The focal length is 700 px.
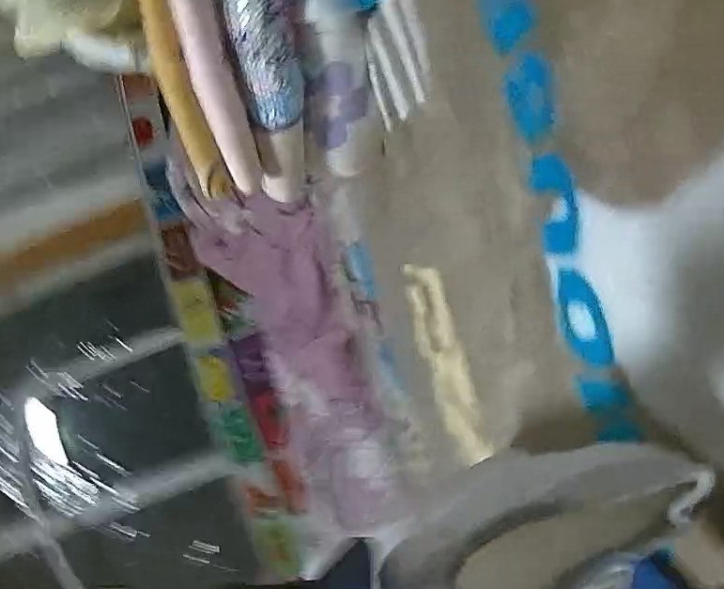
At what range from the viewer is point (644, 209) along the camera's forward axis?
0.110 metres

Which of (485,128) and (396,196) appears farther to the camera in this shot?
(396,196)

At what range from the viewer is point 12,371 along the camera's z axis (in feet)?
6.037

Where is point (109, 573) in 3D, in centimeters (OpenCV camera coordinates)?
(-78.9, 79.0, 188.5)

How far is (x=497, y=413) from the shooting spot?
269 millimetres

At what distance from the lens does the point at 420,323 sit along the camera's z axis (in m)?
0.403

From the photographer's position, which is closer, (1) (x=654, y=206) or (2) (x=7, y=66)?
(1) (x=654, y=206)

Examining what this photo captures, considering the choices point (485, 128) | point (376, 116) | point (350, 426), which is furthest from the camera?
point (350, 426)

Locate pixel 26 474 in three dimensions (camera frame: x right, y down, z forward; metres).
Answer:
(-1.009, 0.483, 1.850)

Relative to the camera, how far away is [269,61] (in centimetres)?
34.8

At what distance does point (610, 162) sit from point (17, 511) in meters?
2.158

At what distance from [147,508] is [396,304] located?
1624 millimetres

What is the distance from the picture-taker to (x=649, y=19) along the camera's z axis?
9.0cm

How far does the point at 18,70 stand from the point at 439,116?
185.6cm

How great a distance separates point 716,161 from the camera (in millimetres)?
85

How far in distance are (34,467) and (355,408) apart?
1.050m

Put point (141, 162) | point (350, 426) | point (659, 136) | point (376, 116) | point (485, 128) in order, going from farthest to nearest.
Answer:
point (141, 162) > point (350, 426) > point (376, 116) > point (485, 128) > point (659, 136)

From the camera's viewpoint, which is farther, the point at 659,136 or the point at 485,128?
the point at 485,128

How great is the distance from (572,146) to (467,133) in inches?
2.80

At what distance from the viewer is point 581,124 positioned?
124mm

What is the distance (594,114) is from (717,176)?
0.116ft

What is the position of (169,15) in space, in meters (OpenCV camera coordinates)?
(-0.103, -0.143, 0.331)

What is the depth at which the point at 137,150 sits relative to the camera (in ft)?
5.842
